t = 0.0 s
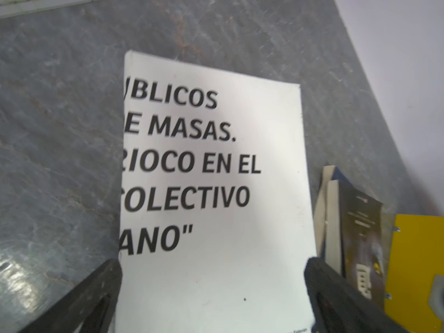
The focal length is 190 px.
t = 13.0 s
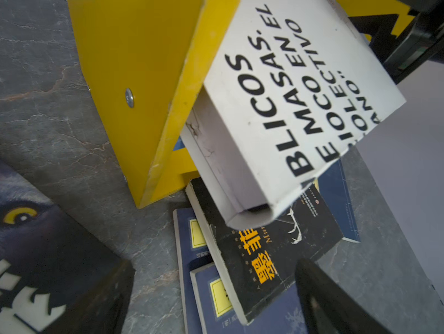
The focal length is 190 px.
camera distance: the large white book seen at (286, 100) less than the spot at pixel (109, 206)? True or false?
true
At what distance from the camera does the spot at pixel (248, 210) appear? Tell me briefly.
9.1 centimeters.
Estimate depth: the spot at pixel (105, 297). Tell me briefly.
I'd estimate 7.0 centimeters.
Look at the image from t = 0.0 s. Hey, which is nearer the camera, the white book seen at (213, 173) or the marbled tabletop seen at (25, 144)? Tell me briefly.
The marbled tabletop is closest.
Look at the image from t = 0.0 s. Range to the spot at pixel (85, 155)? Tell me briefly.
Approximately 14.2 centimeters.
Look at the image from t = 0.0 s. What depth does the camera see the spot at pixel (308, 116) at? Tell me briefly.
Close to 31.2 centimeters.
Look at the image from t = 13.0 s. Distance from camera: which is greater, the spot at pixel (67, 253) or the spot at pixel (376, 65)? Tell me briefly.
It would be the spot at pixel (376, 65).
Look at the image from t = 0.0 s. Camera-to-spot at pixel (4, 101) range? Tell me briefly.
I'd say 12.0 centimeters.
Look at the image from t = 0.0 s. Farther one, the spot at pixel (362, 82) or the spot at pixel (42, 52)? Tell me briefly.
The spot at pixel (362, 82) is the farther one.
